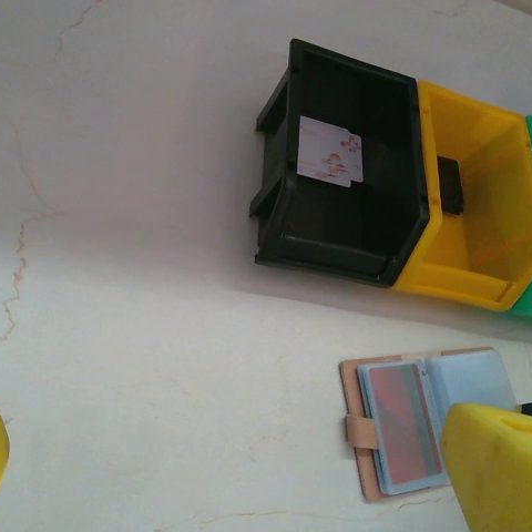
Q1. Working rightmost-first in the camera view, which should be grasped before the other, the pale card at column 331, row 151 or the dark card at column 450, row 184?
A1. the dark card

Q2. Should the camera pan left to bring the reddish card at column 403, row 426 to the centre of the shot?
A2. no

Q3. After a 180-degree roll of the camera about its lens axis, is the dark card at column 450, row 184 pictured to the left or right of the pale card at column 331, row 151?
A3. left

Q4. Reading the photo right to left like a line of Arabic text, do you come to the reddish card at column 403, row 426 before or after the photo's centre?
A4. before

